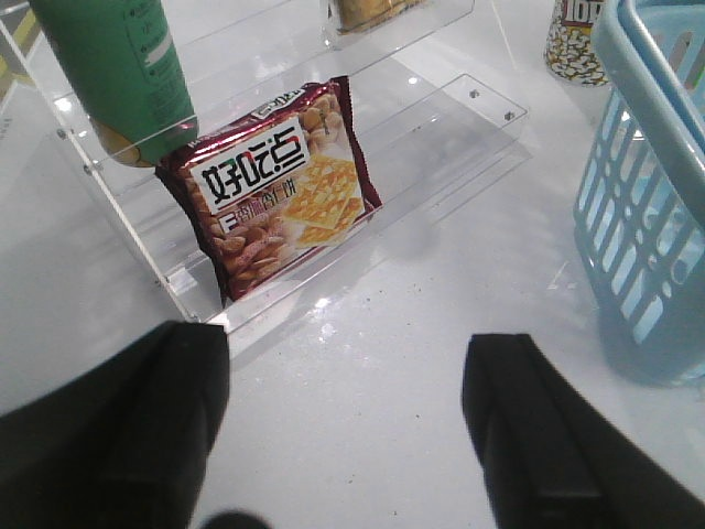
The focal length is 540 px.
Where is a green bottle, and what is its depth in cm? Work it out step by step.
Pixel: (114, 49)
Edge pixels: (75, 91), (172, 41)
Size in the image = sqrt((172 - 75)^2 + (91 - 41)^2) = 109 px
Actual size: about 6.4 cm
Distance = focal length * actual size / size in the image = 540 * 6.4 / 109 = 31.7 cm
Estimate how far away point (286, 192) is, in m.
0.378
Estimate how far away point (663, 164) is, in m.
0.260
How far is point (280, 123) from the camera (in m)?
0.355
